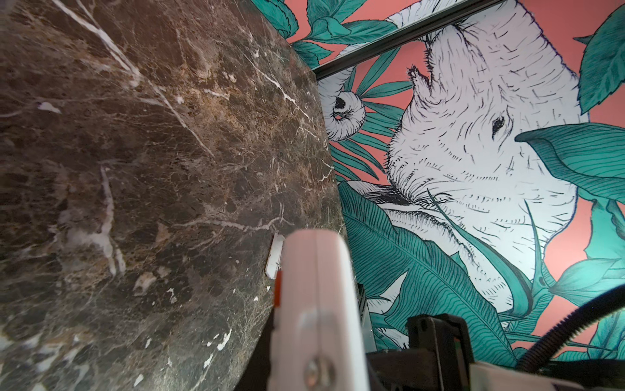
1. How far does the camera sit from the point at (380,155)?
743 millimeters.
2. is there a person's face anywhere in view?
no, there isn't one
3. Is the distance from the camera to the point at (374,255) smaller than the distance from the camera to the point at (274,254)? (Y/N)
N.
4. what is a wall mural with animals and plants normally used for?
decorating a room
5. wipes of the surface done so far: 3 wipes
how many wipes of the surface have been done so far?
3 wipes have been done so far.
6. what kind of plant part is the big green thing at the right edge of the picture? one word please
leaf
